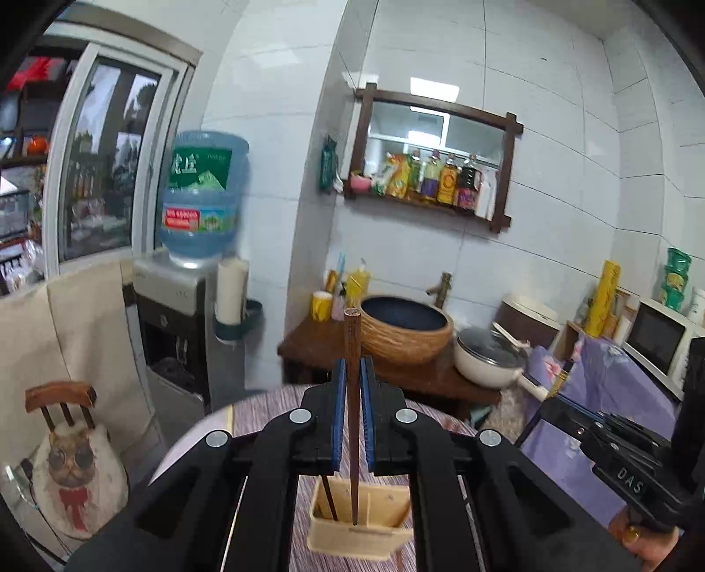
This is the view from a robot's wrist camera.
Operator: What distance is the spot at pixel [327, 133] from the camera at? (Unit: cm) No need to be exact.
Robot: 84 cm
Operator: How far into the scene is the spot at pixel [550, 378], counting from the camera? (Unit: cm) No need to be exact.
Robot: 69 cm
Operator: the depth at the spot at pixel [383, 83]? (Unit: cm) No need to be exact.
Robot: 97 cm
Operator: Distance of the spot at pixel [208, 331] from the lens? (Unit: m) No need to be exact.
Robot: 0.72 m
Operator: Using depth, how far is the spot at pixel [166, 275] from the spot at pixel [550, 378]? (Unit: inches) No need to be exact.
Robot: 49 in
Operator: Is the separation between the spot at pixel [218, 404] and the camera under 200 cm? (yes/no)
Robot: Yes
